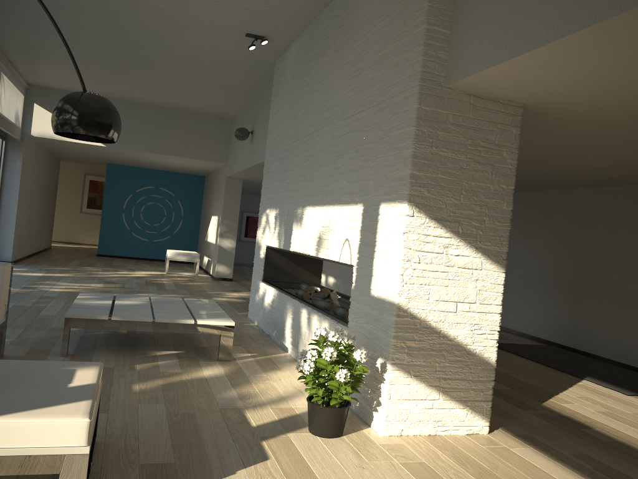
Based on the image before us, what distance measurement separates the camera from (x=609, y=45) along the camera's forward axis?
7.41 feet

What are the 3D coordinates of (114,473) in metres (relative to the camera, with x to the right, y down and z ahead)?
(-0.84, 0.98, 2.26)

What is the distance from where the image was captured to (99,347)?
433 centimetres

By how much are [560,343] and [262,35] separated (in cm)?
497

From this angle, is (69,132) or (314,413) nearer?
(69,132)

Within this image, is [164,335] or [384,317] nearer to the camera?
[384,317]

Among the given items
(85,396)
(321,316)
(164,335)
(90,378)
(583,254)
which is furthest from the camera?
(583,254)

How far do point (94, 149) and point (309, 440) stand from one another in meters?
9.09

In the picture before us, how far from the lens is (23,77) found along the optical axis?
8.84 meters

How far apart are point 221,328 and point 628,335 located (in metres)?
4.30

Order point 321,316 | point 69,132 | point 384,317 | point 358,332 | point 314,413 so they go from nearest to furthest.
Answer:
1. point 69,132
2. point 314,413
3. point 384,317
4. point 358,332
5. point 321,316

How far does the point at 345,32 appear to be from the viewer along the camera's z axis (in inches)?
169

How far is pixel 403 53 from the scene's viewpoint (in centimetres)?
325

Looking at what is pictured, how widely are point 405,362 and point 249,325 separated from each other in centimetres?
322

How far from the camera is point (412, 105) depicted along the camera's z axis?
10.1 feet

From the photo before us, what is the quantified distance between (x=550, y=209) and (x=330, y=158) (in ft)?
13.1

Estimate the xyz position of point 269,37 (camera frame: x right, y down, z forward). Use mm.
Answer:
(-517, -2035, 5763)

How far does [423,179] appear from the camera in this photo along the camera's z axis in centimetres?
306

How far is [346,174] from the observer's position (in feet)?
12.9

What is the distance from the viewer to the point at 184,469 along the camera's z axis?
7.75 feet

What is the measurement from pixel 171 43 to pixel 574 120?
457cm

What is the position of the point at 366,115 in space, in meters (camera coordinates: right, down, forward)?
(0.32, -0.78, 3.70)
